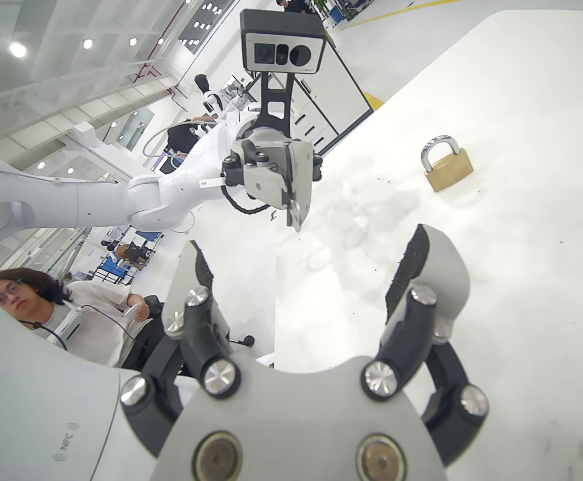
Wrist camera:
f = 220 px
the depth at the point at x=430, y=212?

The camera is 9.7in from the point at x=430, y=212.

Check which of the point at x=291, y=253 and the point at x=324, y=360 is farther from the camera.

Probably the point at x=291, y=253.

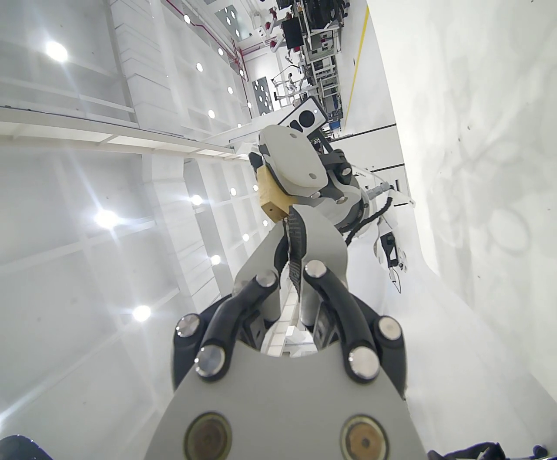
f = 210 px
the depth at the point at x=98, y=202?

The camera is 119.7in from the point at x=98, y=202.

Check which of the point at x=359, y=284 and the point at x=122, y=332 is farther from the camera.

Probably the point at x=359, y=284.

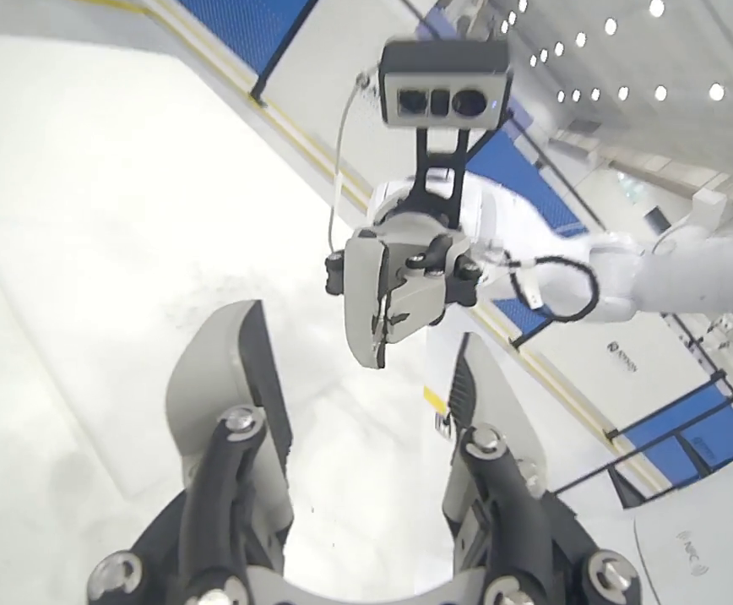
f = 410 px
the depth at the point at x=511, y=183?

The camera is 121.3in from the point at x=511, y=183.

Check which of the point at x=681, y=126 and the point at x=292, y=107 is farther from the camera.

Probably the point at x=681, y=126.

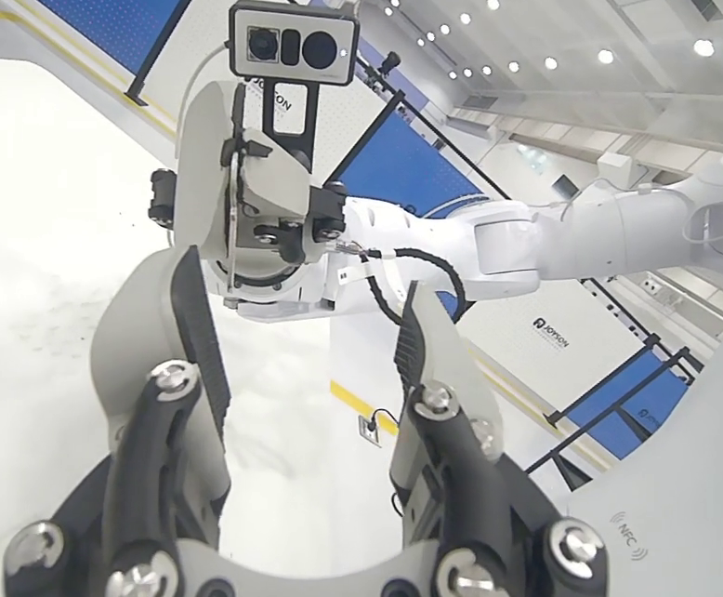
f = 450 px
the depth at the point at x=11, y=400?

The camera is 9.6in from the point at x=11, y=400.

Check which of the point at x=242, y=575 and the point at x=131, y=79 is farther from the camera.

Probably the point at x=131, y=79.

